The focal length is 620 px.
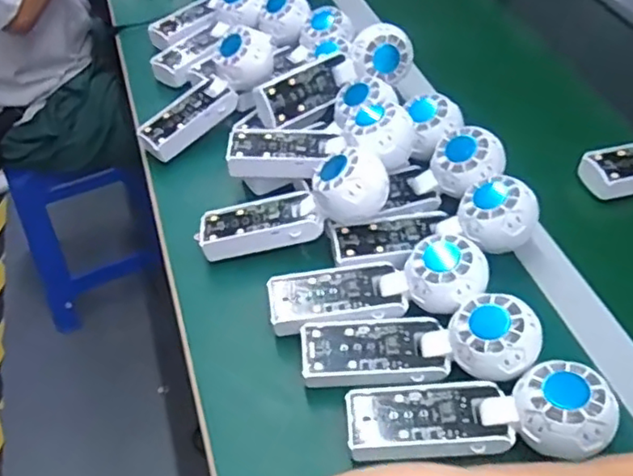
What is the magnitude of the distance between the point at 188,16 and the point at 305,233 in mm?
415

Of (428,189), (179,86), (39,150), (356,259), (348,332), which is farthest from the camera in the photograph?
(39,150)

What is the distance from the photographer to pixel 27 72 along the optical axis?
3.300 ft

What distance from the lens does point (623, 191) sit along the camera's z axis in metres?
0.61

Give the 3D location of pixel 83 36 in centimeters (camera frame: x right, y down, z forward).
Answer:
(-42.3, -36.5, 112.4)

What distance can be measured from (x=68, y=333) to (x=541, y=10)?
1368 millimetres

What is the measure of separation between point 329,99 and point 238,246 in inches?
7.89

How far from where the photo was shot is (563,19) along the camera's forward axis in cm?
157.5

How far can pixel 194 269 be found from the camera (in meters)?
0.56

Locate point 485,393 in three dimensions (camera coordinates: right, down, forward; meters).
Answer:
(0.117, 0.108, 0.432)

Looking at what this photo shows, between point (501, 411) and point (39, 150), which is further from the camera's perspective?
point (39, 150)

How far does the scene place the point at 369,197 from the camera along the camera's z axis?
518 millimetres

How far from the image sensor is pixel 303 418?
465 mm

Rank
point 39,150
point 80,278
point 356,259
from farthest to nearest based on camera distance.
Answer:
point 80,278
point 39,150
point 356,259

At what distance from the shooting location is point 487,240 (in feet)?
1.71

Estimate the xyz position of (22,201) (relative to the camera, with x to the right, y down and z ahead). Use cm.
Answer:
(-59.2, -7.3, 121.6)

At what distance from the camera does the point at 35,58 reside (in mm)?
991

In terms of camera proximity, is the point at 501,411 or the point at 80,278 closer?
the point at 501,411

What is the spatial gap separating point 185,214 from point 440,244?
24.8 cm

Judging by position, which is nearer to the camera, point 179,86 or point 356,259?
point 356,259

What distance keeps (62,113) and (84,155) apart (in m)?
0.08

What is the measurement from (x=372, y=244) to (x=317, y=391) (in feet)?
0.46

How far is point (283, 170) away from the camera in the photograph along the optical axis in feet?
1.92
